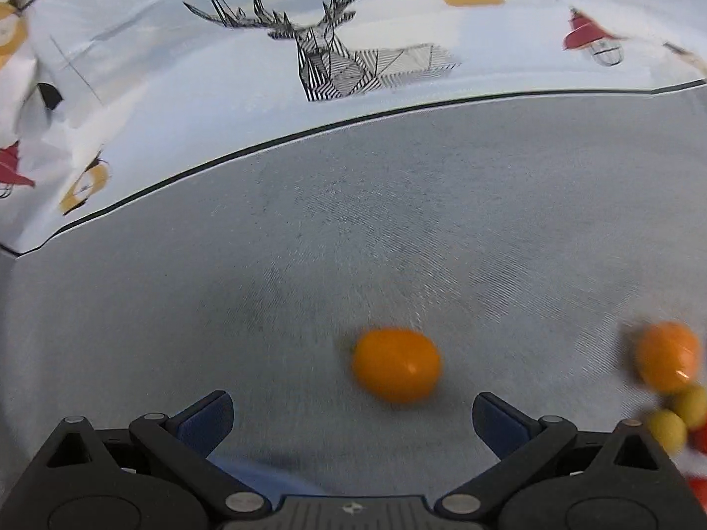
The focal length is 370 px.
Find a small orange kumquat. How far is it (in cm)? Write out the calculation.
Position in the image: (397, 364)
Endpoints: (351, 362), (443, 369)
Span in pixels = sqrt((443 - 351)**2 + (369 - 362)**2) = 92 px
Physical span ~ 4.0 cm
Distance = focal length * physical span / span in pixels = 370 * 4.0 / 92 = 16.1 cm
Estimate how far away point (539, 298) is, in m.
0.166
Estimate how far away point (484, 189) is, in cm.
18.7
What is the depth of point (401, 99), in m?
0.215
